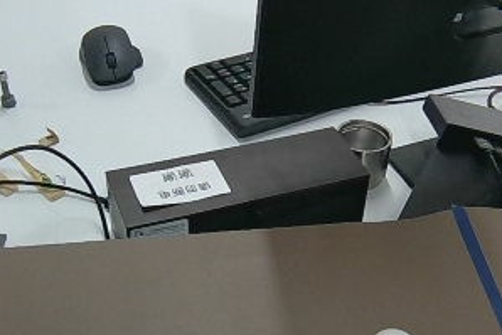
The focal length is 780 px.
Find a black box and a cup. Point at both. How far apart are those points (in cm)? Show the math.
Black box: pixel (305, 177), depth ≈ 70.3 cm
Cup: pixel (368, 138), depth ≈ 78.8 cm
Gap in the image plane ≈ 8.2 cm
Depth gap = 78.8 - 70.3 = 8.5 cm
Total distance = √(gap in the image plane² + depth gap²) = √(8.2² + 8.5²) = 11.8 cm
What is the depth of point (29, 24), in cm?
102.7
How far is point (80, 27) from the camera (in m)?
1.024
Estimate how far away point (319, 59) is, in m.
0.627
